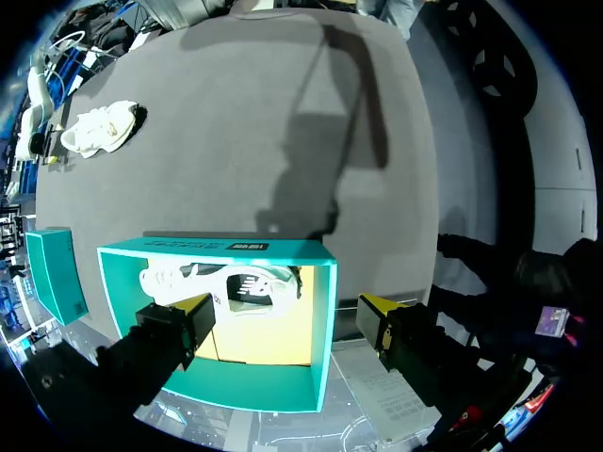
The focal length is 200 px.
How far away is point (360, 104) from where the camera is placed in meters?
0.33

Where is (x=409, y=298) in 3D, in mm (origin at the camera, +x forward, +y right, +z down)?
(370, 254, 164)

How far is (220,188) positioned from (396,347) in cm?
34.5

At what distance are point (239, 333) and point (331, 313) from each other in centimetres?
24.0

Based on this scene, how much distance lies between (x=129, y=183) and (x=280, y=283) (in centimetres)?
40.3

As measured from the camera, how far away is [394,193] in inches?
13.68

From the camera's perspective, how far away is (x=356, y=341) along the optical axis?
36.2 cm

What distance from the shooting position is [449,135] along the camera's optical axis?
1.08 metres

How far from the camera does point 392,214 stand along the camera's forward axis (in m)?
0.35

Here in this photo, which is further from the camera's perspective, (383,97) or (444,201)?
(444,201)

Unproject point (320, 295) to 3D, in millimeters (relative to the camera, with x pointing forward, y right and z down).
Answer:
(278, 37, 102)

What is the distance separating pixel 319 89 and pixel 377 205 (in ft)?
0.83

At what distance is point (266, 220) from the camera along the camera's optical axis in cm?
34.5

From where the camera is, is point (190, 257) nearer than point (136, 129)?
Yes

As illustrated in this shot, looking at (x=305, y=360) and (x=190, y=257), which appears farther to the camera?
(x=305, y=360)

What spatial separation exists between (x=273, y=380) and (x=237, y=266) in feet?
0.90

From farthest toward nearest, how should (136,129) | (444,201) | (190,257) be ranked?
1. (444,201)
2. (136,129)
3. (190,257)

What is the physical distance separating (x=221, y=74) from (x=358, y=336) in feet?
2.08

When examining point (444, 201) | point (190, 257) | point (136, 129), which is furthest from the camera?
point (444, 201)

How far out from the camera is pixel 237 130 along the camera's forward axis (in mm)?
329

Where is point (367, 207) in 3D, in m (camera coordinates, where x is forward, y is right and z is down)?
(0.348, 0.133, -0.033)

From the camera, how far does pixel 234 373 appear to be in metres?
0.33

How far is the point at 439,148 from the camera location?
1.09 meters
